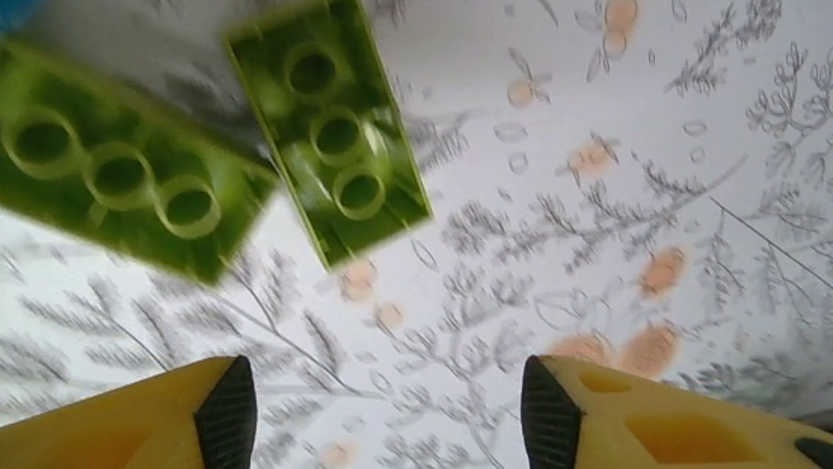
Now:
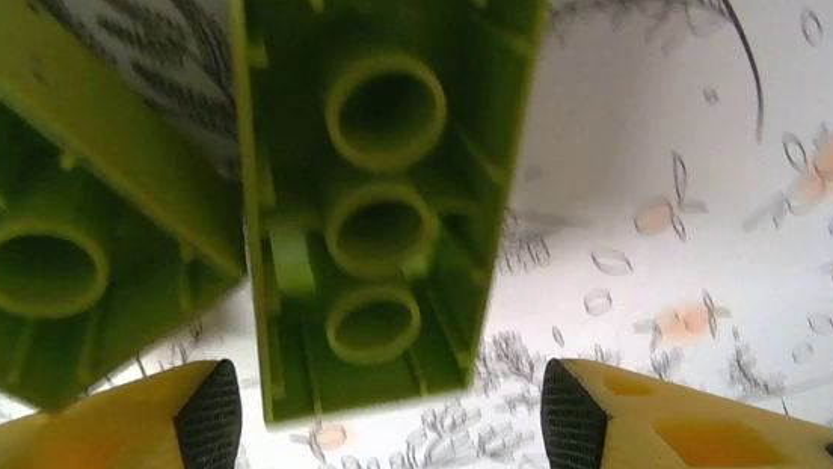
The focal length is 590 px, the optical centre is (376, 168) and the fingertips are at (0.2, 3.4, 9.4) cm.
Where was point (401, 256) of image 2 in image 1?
[355, 147]
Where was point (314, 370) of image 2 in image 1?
[340, 232]
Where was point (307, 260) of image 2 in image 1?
[313, 174]
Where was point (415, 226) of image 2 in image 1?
[355, 129]
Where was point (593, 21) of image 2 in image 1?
out of view
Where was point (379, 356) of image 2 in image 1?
[370, 211]
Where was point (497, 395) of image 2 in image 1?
[487, 253]
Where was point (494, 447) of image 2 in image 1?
[507, 295]
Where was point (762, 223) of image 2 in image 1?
[598, 73]
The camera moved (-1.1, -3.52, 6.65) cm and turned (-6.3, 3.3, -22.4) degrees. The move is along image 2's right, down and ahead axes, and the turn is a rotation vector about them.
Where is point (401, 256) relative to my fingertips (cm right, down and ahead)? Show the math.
Match in image 1: (355, 147)
Lens distortion: small
With the camera's turn undone = (355, 147) rotated by (6.3, -3.3, 22.4) degrees = (344, 70)
Shift in y = 70 - 256 = -186 px
Pixels from centre = 70 - 168 = -98 px
Depth = (focal length * move down - pixels from centre * move ahead) / shift = (590 * (-3.52) - (-98) * 6.65) / (-186) = (-2076.8 - (-651.7)) / (-186) = -1425.1 / (-186) = 7.7 cm
Right of the camera = (x - centre x) * depth / focal length = (401 - 376) * 7.7 / 590 = 0.3 cm
Down from the camera = (y - centre y) * depth / focal length = (256 - 168) * 7.7 / 590 = 1.1 cm
Offset = (right, down, depth) - fingertips = (0.3, 1.1, 7.7) - (0.2, 3.4, 9.4) = (0.1, -2.3, -1.7) cm
Between the fingers? no
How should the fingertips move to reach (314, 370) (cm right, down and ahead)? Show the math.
Match in image 1: (340, 232)
Lens distortion: small
With the camera's turn undone = (340, 232) rotated by (6.3, -3.3, 22.4) degrees = (298, 144)
Shift in y = 144 - 370 = -226 px
Pixels from centre = 144 - 168 = -24 px
Depth = (focal length * move down - pixels from centre * move ahead) / shift = (590 * (-3.52) - (-24) * 6.65) / (-226) = (-2076.8 - (-159.6)) / (-226) = -1917.2 / (-226) = 8.5 cm
Right of the camera = (x - centre x) * depth / focal length = (314 - 376) * 8.5 / 590 = -0.9 cm
Down from the camera = (y - centre y) * depth / focal length = (370 - 168) * 8.5 / 590 = 2.9 cm
Offset = (right, down, depth) - fingertips = (-0.9, 2.9, 8.5) - (0.2, 3.4, 9.4) = (-1.1, -0.5, -0.9) cm
Between the fingers? yes
